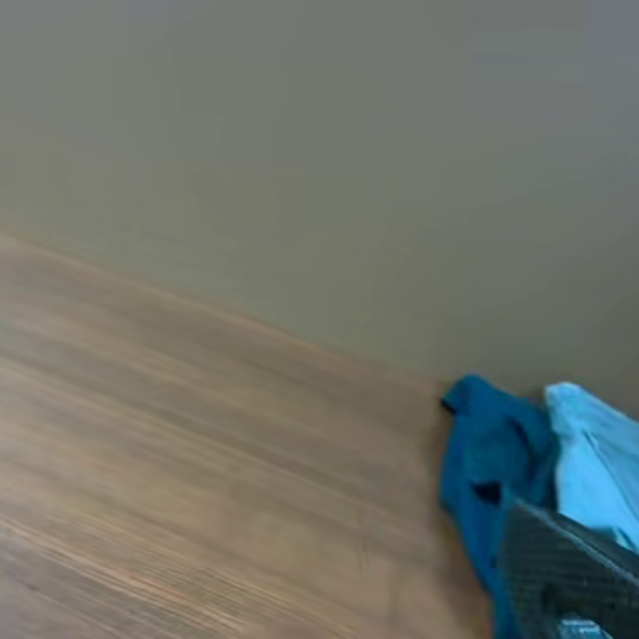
Operator: Fingertips: closer than 71 centimetres to the blue garment at [501, 453]?
Robot: yes
